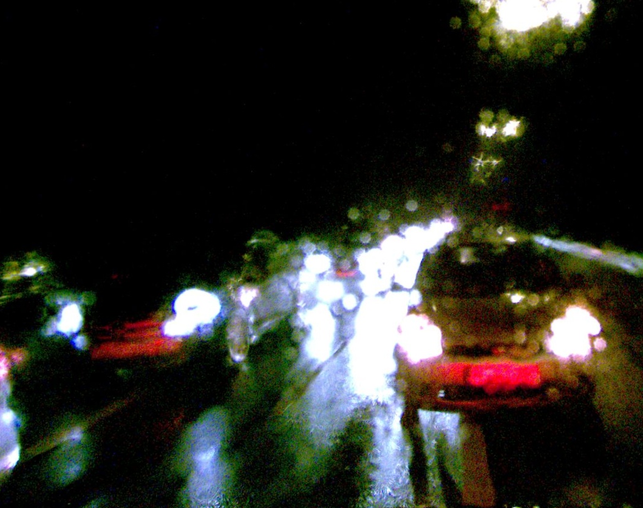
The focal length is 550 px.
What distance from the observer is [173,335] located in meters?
6.23

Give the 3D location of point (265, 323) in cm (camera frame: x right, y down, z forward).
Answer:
(-72, 92, 780)

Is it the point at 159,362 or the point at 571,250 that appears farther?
the point at 571,250

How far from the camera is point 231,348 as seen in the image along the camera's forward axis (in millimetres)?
6827

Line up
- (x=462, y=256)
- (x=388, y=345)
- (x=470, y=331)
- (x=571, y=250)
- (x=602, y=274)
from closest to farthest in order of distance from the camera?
(x=470, y=331), (x=462, y=256), (x=388, y=345), (x=602, y=274), (x=571, y=250)

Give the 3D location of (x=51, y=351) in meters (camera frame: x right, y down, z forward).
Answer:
(-2.56, 0.94, 6.13)

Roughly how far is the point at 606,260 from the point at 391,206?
62.6m

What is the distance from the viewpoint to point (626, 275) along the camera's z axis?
34.4 ft

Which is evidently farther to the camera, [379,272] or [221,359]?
[379,272]

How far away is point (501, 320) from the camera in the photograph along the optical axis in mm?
4288

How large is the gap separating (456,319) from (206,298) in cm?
307

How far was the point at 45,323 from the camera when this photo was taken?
616 cm

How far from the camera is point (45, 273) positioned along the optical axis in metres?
6.28

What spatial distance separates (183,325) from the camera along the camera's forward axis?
6335 mm

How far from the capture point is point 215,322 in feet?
21.1

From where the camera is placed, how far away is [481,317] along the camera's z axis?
167 inches

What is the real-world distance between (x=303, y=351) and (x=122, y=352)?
2.55 metres

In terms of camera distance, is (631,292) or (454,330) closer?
(454,330)

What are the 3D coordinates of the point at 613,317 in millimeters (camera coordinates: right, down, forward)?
(4693, 1055, 8303)

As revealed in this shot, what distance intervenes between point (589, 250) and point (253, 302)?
35.5 feet

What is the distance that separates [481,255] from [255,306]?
334 centimetres

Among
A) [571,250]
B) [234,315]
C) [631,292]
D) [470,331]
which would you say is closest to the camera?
[470,331]

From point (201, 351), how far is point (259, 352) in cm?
187
